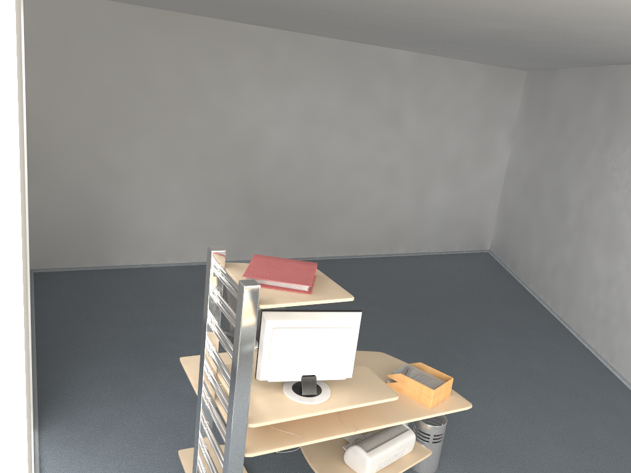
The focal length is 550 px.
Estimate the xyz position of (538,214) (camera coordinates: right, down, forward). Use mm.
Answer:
(3105, -304, 7595)

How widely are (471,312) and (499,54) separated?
10.1ft

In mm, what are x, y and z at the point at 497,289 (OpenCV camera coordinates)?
(2492, 730, 7480)

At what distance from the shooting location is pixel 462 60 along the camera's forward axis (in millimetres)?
7930

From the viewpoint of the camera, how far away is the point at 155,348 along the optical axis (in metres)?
4.83

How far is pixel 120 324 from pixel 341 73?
4204 millimetres

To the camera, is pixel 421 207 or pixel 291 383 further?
pixel 421 207

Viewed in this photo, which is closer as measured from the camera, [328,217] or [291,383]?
[291,383]

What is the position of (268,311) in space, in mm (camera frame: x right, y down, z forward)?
(-230, 365, 2666)

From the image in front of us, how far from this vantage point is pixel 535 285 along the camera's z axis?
24.4 feet

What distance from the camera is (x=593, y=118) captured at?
6.41 metres

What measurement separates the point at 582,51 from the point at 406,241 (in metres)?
3.97

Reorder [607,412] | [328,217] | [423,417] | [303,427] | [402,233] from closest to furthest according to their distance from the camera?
[303,427] < [423,417] < [607,412] < [328,217] < [402,233]

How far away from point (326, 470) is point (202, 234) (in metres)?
4.34

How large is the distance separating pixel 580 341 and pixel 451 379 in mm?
3635

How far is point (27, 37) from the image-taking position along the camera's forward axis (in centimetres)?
551

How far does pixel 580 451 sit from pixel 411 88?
5.24m

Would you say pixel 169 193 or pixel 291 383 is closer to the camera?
pixel 291 383

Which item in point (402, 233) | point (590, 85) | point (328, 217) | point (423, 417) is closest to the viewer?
point (423, 417)

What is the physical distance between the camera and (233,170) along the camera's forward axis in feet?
22.7

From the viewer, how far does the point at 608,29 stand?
12.3 ft

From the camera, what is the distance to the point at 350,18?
15.8ft

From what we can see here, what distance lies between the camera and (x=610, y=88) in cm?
611
